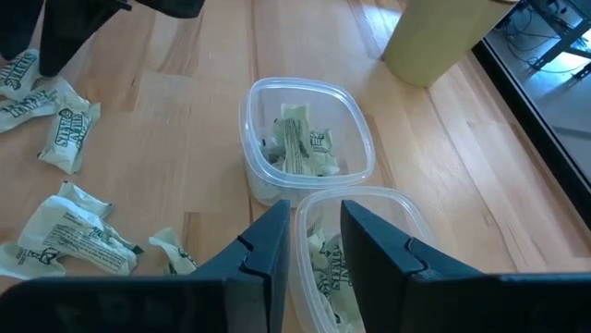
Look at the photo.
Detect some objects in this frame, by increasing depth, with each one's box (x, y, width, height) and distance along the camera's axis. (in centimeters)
white candy packet: [0, 241, 66, 38], 14.8 cm
white candy packet: [18, 195, 122, 80], 15.9 cm
white candy packet: [149, 228, 50, 47], 16.5 cm
white candy packet: [56, 181, 58, 38], 17.4 cm
white candy packet: [322, 234, 40, 93], 18.4 cm
clear plastic container: [289, 187, 147, 146], 18.4 cm
white candy packet: [38, 96, 63, 78], 19.7 cm
white candy packet: [0, 78, 72, 55], 20.3 cm
white candy packet: [278, 104, 43, 72], 21.5 cm
white candy packet: [310, 130, 30, 46], 22.3 cm
clear plastic container: [240, 78, 136, 129], 22.7 cm

